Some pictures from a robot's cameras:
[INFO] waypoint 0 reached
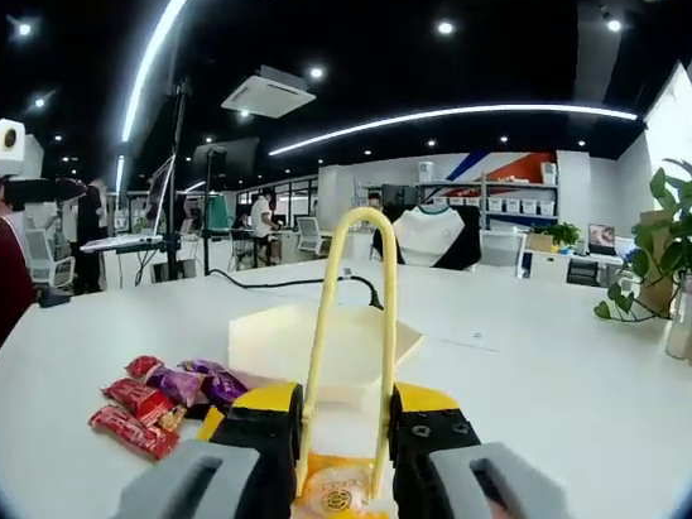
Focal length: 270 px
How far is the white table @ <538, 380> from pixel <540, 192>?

~469.0 cm

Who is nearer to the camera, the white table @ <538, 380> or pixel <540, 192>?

the white table @ <538, 380>

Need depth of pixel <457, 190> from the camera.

~456.2 cm

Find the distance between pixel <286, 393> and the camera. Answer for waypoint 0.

~9.1 cm

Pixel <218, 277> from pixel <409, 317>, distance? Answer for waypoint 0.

~53.6 cm

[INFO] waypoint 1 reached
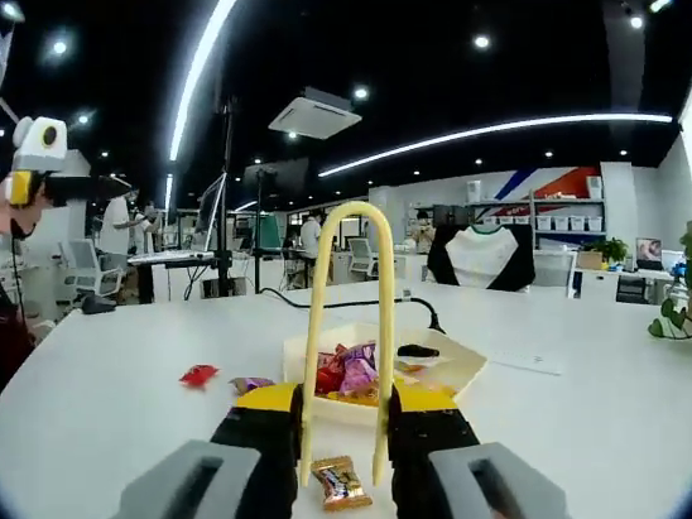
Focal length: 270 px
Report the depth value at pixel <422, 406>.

~8.2 cm

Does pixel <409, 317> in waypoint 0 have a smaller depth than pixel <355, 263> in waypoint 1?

yes

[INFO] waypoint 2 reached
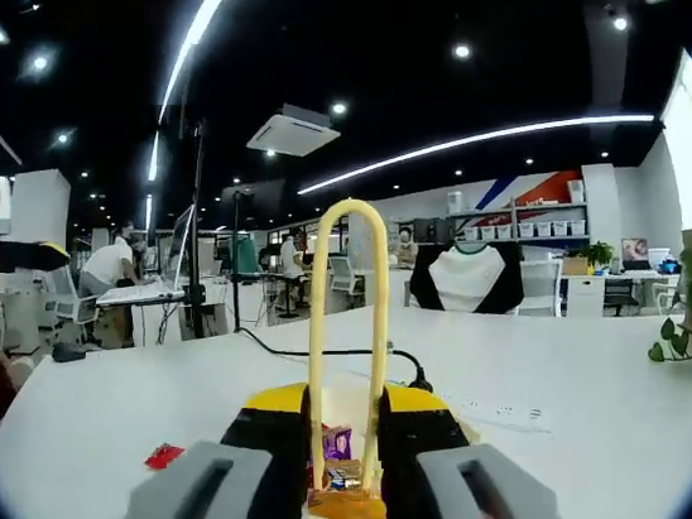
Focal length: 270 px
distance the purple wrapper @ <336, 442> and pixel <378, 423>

~11.8 cm

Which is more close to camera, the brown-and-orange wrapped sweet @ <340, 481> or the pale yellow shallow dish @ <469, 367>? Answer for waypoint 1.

the brown-and-orange wrapped sweet

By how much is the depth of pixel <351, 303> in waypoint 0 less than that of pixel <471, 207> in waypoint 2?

435.0 cm

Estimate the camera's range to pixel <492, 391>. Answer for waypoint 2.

~29.7 cm

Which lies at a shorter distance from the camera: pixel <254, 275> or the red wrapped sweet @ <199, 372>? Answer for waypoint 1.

the red wrapped sweet @ <199, 372>

